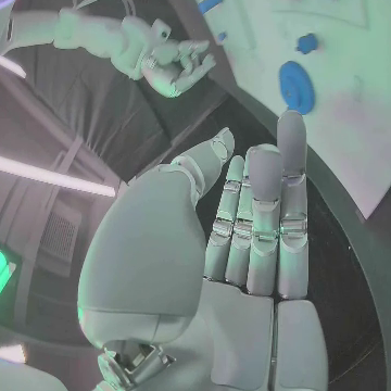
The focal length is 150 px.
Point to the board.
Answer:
(388, 128)

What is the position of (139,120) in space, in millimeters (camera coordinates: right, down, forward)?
(-436, -464, 1044)

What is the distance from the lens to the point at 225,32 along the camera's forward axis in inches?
8.77

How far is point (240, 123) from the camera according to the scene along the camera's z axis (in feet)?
2.859

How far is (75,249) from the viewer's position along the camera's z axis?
143.1cm

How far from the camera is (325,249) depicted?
1.619ft

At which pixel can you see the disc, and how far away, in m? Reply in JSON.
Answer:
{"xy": [297, 87], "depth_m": 0.132}

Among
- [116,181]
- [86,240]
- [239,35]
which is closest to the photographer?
[239,35]

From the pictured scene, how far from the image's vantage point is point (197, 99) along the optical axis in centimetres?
101.7

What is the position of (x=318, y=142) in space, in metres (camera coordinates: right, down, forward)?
(0.172, -0.059, 0.157)

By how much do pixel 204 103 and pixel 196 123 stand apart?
156 millimetres

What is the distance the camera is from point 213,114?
106.0 centimetres

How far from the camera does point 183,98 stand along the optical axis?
989 millimetres

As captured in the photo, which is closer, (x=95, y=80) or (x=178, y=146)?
(x=95, y=80)

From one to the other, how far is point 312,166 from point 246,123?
0.722 meters

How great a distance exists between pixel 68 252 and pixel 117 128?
1376mm

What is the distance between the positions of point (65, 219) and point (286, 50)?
2320 mm

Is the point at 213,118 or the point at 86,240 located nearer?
the point at 213,118

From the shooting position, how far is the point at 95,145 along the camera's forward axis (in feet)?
3.536
